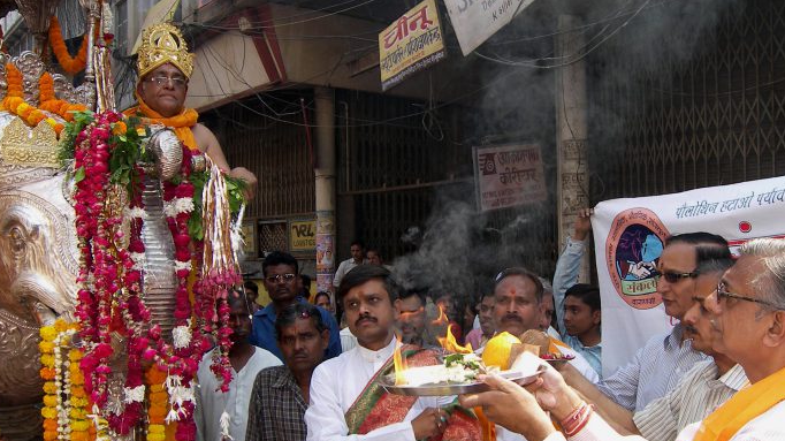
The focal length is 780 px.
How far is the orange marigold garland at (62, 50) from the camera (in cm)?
425.8
